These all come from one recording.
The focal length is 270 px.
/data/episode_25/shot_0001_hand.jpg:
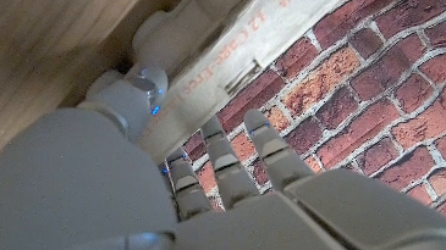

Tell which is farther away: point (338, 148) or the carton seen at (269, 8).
point (338, 148)
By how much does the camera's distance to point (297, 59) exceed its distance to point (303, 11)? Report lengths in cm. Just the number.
54
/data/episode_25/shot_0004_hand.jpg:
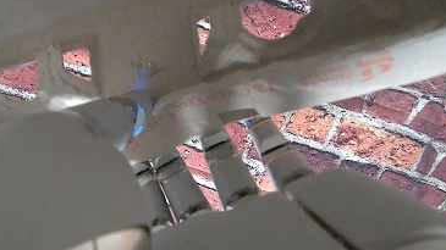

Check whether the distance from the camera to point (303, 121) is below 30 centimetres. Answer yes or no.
no
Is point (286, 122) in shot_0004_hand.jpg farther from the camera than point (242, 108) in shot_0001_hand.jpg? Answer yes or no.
no
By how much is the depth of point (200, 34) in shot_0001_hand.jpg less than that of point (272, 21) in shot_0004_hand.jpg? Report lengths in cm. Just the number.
37
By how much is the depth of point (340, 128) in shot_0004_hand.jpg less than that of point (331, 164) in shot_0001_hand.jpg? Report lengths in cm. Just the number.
10
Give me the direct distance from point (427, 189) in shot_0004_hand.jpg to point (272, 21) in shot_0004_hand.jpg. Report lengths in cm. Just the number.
48
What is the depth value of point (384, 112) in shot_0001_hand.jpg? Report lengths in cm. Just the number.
71
